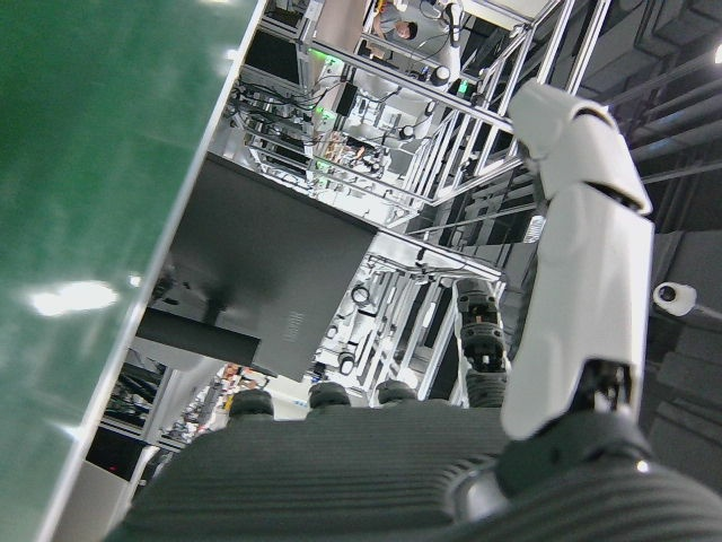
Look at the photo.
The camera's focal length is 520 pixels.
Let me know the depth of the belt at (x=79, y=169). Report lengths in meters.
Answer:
0.229 meters.
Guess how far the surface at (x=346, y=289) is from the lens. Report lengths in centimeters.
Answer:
61.0 centimeters.
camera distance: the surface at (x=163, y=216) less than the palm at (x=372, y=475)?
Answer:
No.
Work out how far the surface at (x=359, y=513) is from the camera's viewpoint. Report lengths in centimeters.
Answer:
7.8 centimeters.
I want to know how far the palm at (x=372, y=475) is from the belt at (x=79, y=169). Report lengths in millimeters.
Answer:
207 millimeters.
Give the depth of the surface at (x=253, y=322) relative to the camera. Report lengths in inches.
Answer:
29.4 inches.
